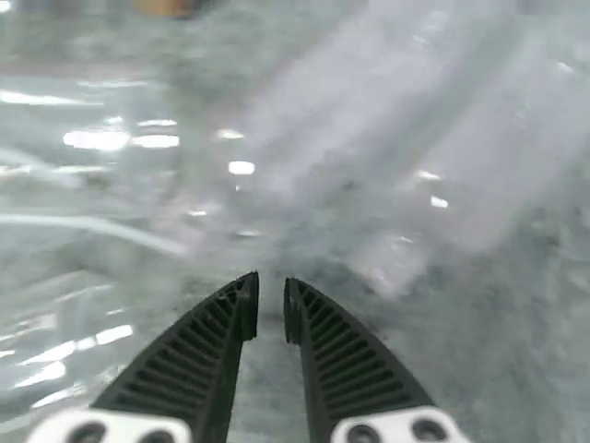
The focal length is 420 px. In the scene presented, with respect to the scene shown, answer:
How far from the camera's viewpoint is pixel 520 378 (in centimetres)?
14.7

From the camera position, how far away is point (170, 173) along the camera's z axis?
153 mm

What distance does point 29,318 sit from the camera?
146mm

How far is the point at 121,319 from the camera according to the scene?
0.15 m

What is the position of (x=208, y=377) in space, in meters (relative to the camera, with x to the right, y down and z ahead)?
(-0.018, 0.034, 0.091)

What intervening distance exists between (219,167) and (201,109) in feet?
0.08

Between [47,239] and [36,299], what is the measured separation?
0.070 feet

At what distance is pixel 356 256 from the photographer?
5.93 inches

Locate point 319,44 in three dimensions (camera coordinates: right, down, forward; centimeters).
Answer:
(1.0, -6.6, 15.7)

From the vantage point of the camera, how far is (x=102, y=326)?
147mm

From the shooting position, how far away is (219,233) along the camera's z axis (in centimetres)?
15.1

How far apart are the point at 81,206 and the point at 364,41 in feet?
0.40

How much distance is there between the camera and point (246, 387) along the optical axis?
146mm

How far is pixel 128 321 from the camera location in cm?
14.8

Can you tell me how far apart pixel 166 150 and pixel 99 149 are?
2.4 centimetres

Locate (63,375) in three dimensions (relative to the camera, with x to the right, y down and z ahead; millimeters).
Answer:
(-79, 53, 144)

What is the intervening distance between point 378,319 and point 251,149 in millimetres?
77

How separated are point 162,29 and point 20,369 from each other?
13.2 centimetres
